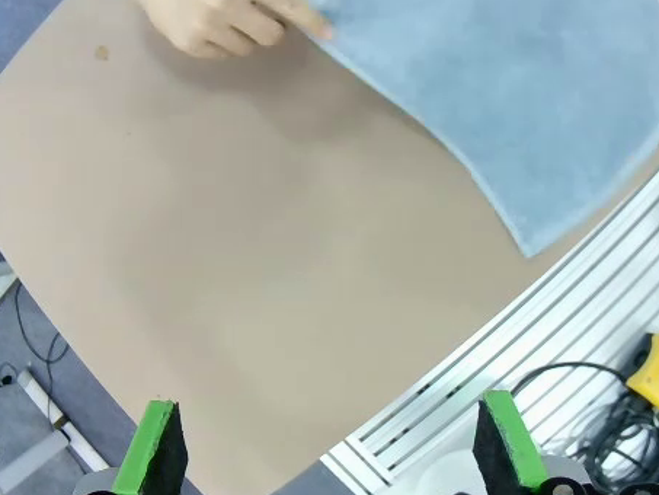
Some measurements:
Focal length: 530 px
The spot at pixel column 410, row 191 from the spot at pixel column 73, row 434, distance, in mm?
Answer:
~1479 millimeters
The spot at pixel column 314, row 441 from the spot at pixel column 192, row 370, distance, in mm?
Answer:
~153 millimeters
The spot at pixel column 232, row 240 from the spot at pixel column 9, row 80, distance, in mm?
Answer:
~356 millimeters
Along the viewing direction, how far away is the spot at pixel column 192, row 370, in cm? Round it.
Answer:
Close to 55 centimeters.
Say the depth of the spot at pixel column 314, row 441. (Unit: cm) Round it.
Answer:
The spot at pixel column 314, row 441 sits about 54 centimeters away.
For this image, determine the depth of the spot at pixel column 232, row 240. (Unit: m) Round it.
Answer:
Roughly 0.53 meters.
